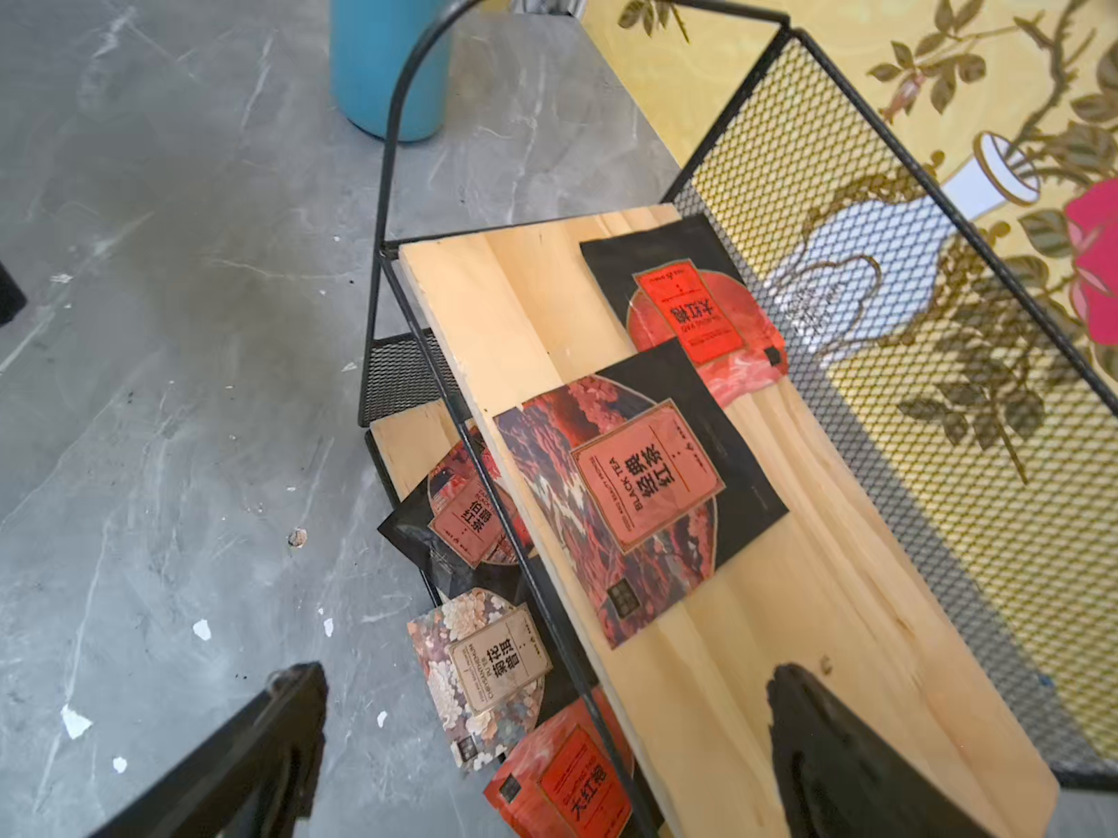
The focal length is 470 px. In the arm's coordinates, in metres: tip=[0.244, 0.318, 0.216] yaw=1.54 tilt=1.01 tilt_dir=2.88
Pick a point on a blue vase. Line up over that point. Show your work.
Blue vase: at (372, 27)
Spot straight below the gripper: (414, 697)
Offset right in the picture ≈ -0.098 m
Offset up in the picture ≈ 0.405 m
Picture right, in the arm's axes = (cos(yaw), sin(yaw)) = (cos(1.54), sin(1.54)) = (0.031, 1.000)
Picture up, in the arm's axes = (-sin(yaw), cos(yaw)) = (-1.000, 0.031)
Move = offset right × picture right + offset up × picture up = -0.098 × (0.031, 1.000) + 0.405 × (-1.000, 0.031) = (-0.408, -0.085) m
New position = tip + move = (0.244, 0.318) + (-0.408, -0.085) = (-0.164, 0.233) m
Distance to move = √((-0.408)² + (-0.085)²) = 0.417 m
Already lined up (within 0.02 m)? 0.417 ≥ 0.02, so no
